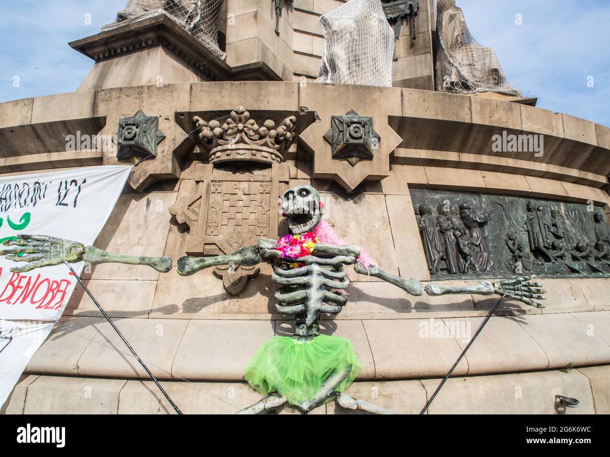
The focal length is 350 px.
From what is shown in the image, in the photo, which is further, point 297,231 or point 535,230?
point 535,230

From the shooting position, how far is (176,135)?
5154 mm

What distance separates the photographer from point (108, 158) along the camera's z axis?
534 cm

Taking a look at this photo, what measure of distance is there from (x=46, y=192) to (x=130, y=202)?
1.16 metres

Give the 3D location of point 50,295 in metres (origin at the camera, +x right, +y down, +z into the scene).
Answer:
(-3.12, 0.82, 4.29)

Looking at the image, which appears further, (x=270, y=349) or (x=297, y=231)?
(x=297, y=231)

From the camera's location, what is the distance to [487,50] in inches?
392

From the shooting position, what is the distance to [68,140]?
5.95 metres

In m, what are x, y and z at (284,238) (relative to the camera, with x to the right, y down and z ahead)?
(-0.23, 0.12, 4.04)

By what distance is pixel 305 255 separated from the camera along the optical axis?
392 centimetres

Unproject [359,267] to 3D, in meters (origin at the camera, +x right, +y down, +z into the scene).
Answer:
(0.61, 0.44, 3.99)

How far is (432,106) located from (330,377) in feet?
14.5

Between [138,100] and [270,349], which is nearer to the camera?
[270,349]

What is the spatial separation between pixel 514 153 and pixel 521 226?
52.5 inches

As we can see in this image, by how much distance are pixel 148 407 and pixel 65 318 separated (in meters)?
1.85

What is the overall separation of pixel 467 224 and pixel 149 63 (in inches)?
274

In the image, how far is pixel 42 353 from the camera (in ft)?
12.9

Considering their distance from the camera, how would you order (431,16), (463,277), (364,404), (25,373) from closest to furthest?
1. (364,404)
2. (25,373)
3. (463,277)
4. (431,16)

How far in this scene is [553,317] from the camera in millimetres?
4789

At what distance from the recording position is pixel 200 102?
17.1 ft

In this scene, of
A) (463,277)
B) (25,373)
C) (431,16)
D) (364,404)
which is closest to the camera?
(364,404)

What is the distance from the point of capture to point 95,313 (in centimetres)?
446
